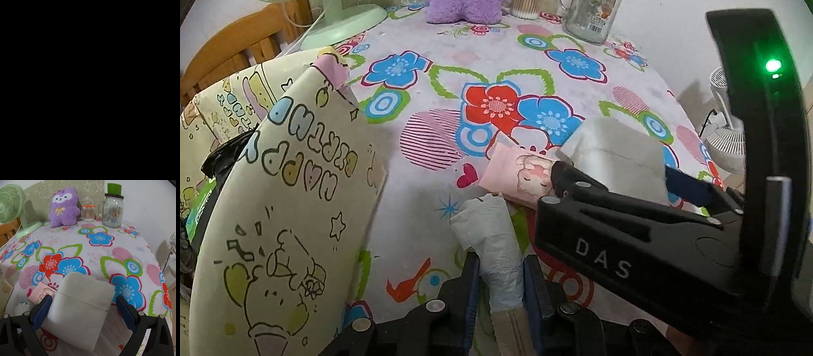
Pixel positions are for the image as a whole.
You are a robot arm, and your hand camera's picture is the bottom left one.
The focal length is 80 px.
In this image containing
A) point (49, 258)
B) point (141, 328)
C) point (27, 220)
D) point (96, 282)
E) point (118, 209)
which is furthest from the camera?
point (27, 220)

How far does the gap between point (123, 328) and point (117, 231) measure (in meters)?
0.29

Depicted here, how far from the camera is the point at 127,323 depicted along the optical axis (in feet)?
0.22

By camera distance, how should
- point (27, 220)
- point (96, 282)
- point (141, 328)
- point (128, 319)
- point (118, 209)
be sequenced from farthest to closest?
point (27, 220)
point (118, 209)
point (96, 282)
point (128, 319)
point (141, 328)

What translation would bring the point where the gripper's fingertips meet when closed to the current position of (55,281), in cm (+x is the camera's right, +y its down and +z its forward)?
(-5.3, -1.9, 1.5)

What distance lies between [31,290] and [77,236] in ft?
0.65

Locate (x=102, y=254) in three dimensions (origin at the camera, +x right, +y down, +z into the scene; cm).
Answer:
(3.4, -3.1, 18.8)

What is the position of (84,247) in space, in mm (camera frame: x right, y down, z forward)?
(-8, -51, 205)

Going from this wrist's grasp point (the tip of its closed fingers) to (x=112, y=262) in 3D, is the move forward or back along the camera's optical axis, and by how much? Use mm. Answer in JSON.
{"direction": "forward", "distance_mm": 45}

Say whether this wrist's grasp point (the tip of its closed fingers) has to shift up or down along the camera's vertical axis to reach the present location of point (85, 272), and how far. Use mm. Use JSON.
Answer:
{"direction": "up", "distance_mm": 35}

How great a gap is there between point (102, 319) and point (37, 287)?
120mm

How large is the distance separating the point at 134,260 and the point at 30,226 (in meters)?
0.49

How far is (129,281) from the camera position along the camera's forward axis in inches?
5.58

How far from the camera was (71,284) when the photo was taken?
0.325ft

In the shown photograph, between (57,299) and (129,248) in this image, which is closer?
(57,299)

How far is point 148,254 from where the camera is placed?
0.20 metres

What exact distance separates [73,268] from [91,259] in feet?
0.14

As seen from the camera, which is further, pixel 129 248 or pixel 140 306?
pixel 129 248

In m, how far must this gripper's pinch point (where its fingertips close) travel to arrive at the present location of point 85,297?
0.04

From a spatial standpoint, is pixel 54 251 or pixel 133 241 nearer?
pixel 54 251

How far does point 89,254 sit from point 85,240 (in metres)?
0.06

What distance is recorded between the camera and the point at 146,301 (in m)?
0.11

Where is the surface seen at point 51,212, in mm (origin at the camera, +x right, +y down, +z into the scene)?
(-154, -247, 276)

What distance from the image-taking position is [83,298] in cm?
9.0

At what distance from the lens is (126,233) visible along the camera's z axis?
269 millimetres

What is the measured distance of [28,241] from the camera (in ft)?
0.83

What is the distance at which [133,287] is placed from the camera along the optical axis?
0.13 metres
